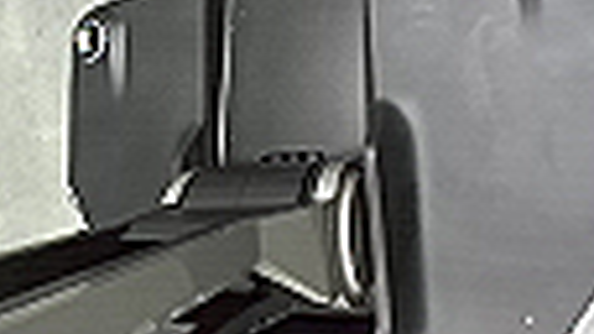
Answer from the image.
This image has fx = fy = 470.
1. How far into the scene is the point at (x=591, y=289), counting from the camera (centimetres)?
36.2 centimetres
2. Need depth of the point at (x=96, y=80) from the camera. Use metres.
0.592 metres
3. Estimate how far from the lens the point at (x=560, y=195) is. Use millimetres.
373 millimetres
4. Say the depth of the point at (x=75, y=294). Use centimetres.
17.2 centimetres
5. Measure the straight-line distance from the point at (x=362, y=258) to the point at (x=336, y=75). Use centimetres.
19.4 centimetres
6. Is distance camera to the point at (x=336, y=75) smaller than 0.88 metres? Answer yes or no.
Yes
